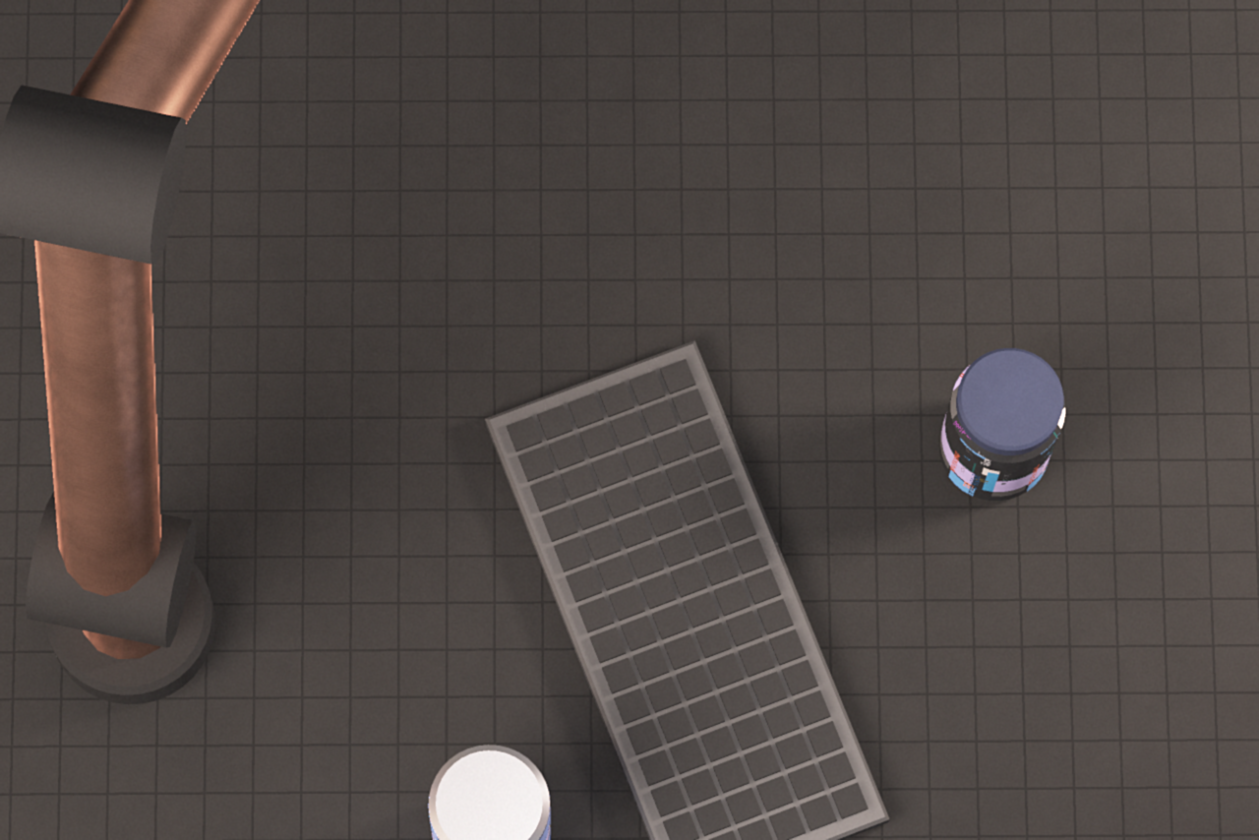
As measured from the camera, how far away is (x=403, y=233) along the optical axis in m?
2.97

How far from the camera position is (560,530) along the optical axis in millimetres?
2905

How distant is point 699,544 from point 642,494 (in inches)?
1.73

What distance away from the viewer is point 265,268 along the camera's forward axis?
9.711 feet

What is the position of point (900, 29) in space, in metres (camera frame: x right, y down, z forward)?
(0.160, -0.231, 3.002)

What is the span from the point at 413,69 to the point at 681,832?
48.4 cm

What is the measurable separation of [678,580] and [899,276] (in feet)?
0.75

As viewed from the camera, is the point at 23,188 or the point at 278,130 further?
the point at 278,130

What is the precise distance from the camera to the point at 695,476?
9.561 feet

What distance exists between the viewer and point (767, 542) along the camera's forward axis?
290.8cm

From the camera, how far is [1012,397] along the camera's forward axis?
282.6cm

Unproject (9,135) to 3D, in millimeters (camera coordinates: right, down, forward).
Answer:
(-290, -133, 2372)

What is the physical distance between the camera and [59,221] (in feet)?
7.81

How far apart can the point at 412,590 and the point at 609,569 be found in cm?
11.4

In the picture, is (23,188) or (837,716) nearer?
(23,188)

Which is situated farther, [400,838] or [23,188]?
[400,838]

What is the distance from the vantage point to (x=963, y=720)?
2.90 meters
